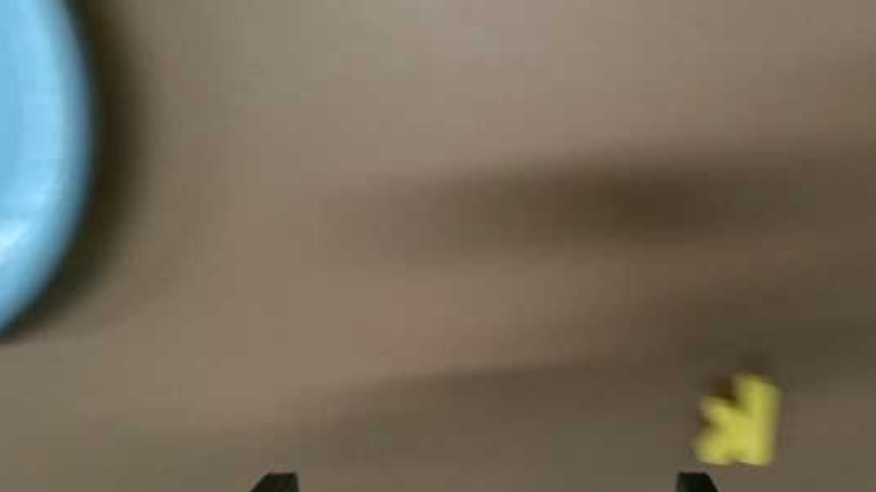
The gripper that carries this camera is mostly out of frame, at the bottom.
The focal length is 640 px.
[request] Along the approach vector, what's the offset from the TCP to the blue plate at (42,85)?
A. 25.7 cm
B. 8.0 cm
C. 4.4 cm
D. 14.3 cm
[reply] C.
[request] In the left-right direction, how far is the blue plate at (42,85) from the fingers?
A. left by 14.3 cm
B. right by 14.3 cm
[reply] A.
[request] Given the wrist camera frame, should the end effector be moved up or down to point directly at the blue plate at (42,85)?
A. down
B. up
[reply] B.
